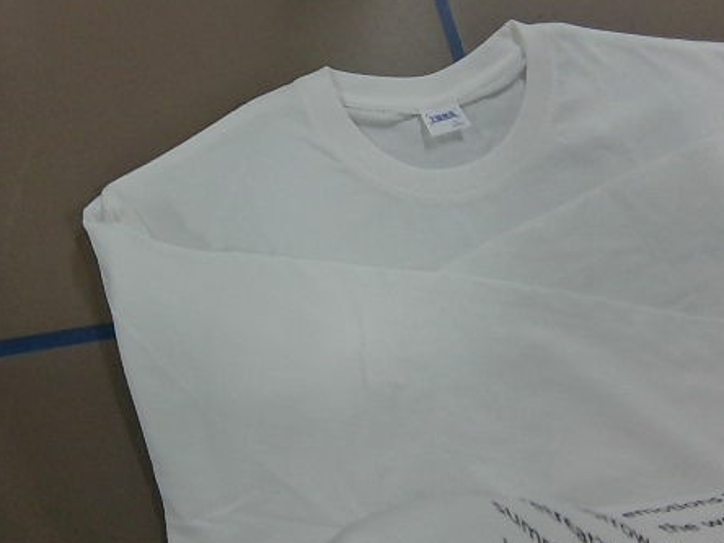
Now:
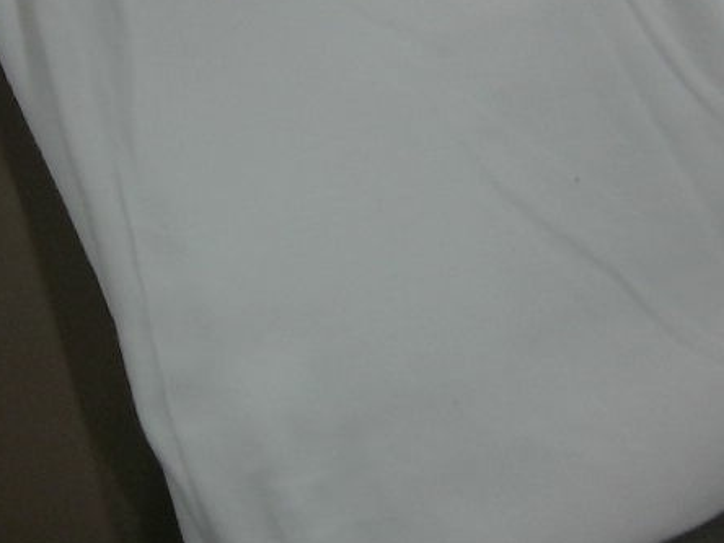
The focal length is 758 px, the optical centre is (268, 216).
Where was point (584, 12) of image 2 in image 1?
[386, 348]
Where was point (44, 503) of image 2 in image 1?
out of view
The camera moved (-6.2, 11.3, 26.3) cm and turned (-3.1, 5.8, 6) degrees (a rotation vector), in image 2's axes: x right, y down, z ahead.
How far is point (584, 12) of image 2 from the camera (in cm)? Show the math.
Match in image 1: (386, 348)
Lens distortion: small
With the camera's turn undone = (386, 348) rotated by (3.1, -5.8, -6) degrees = (319, 296)
Shift in y = 296 - 12 = 284 px
Pixels from centre = 296 - 216 = 80 px
Depth = (focal length × move down - pixels from centre × move ahead) / shift = (758 × 11.3 - 80 × 26.3) / 284 = (8565.4 - 2104) / 284 = 6461.4 / 284 = 22.8 cm
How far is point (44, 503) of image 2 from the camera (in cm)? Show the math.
Match in image 1: out of view, so can't triangulate
Depth by eye ≈ 16.5 cm
